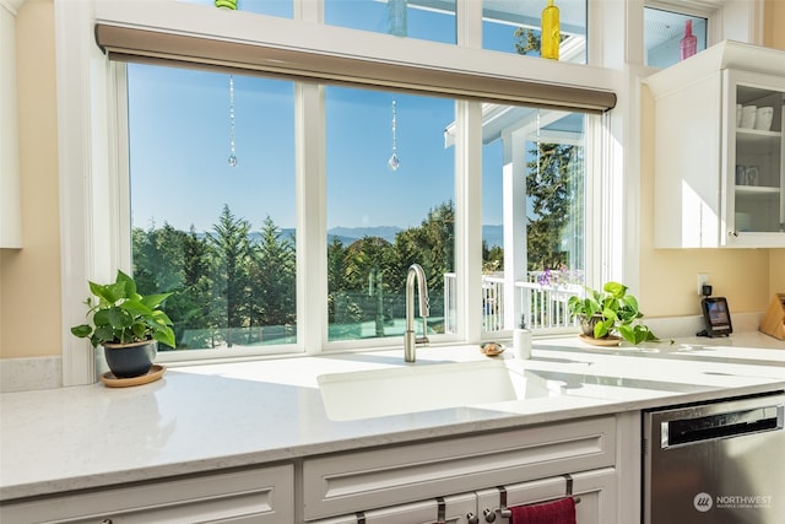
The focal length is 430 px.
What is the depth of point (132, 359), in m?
1.393
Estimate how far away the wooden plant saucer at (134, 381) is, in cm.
140.9
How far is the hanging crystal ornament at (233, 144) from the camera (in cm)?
175.5
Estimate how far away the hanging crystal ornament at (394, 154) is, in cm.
194.2
